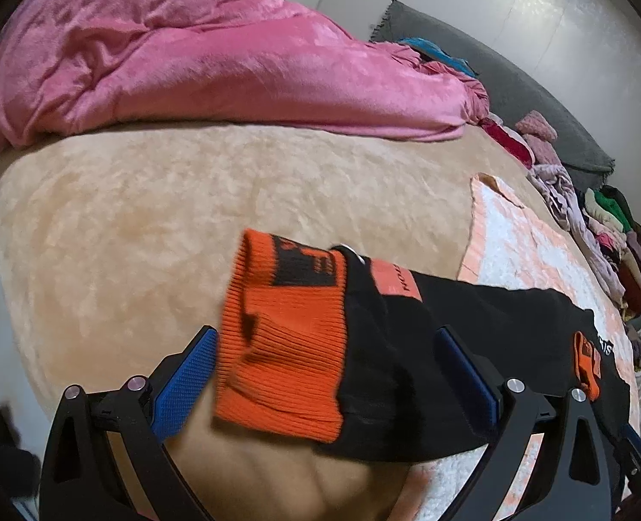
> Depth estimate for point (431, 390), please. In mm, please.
121 millimetres
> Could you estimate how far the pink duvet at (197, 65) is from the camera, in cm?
19.2 centimetres
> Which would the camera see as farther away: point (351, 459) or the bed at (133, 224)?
the bed at (133, 224)
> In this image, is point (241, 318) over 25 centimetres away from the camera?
no
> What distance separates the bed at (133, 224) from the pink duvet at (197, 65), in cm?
18.2 centimetres
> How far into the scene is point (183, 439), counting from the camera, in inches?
3.3 inches
